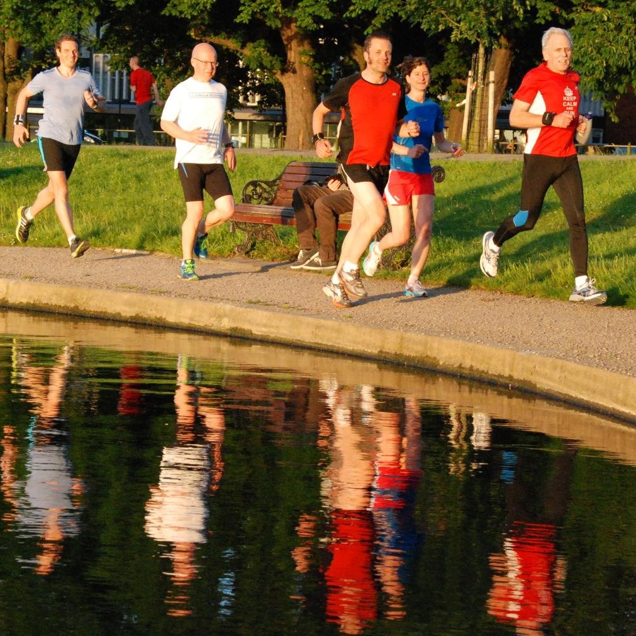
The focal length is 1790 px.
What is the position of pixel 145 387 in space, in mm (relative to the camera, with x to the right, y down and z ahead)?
(-967, 390, 10015)

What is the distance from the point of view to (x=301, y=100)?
47382mm

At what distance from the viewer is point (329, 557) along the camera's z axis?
5.97 metres

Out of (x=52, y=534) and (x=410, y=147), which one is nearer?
(x=52, y=534)

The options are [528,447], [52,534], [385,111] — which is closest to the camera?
[52,534]

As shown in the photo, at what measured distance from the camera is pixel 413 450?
323 inches

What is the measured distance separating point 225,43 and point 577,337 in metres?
38.3

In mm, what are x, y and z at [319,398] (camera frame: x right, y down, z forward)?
(10, 439, 9771)

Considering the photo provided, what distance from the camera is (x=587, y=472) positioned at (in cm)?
782

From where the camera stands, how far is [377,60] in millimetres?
12687

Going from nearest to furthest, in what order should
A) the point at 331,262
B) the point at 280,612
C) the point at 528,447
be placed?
the point at 280,612, the point at 528,447, the point at 331,262

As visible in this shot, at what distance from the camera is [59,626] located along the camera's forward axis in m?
5.02

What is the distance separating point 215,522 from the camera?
6430 millimetres

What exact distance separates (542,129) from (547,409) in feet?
11.5

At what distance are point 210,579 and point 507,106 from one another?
6473 centimetres

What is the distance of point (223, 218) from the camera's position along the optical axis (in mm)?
14939

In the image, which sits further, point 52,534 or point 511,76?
point 511,76

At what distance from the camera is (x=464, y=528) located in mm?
6490

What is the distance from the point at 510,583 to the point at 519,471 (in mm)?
2113

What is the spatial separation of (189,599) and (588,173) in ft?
64.4

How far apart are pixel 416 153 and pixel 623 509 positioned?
6245 mm

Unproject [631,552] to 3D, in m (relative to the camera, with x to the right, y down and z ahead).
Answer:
(1.08, 0.81, 6.20)

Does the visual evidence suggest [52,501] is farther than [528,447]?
No
